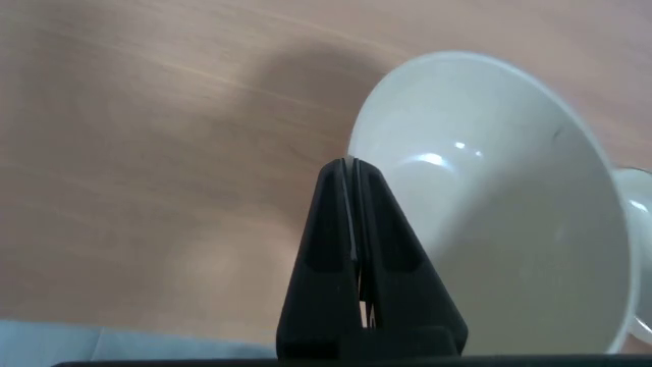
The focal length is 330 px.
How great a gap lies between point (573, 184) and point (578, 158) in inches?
0.52

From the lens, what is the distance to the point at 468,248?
19.3cm

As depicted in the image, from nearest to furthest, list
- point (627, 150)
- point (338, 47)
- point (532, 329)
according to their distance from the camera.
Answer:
point (532, 329), point (338, 47), point (627, 150)

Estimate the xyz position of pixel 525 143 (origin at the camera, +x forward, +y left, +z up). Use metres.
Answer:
(0.182, -0.110, 0.024)

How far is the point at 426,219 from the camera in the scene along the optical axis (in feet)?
0.637

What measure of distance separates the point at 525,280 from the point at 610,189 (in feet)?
0.197

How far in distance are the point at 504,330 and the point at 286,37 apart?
200 mm

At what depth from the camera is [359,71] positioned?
214 mm

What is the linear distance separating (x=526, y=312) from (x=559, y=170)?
0.076 m

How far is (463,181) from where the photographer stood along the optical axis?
7.81 inches

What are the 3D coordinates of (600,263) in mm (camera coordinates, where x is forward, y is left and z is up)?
(157, -131, -36)

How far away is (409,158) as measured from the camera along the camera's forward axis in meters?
0.191

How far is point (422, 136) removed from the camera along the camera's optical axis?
7.33 inches

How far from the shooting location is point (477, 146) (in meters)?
0.191

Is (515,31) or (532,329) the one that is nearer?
(532,329)

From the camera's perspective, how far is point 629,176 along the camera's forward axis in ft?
0.900

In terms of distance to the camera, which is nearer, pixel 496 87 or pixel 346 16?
pixel 496 87
